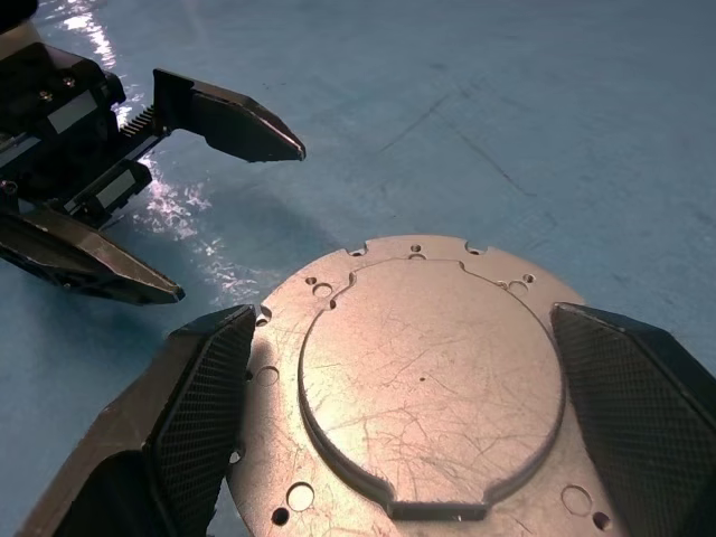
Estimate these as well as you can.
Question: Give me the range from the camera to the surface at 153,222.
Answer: 0.217 metres

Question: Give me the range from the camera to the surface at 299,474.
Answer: 0.083 metres

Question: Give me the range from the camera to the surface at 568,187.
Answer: 0.199 metres

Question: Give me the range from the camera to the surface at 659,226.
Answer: 0.177 metres

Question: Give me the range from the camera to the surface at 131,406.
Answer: 0.063 metres

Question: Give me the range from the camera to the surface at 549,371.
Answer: 0.091 metres

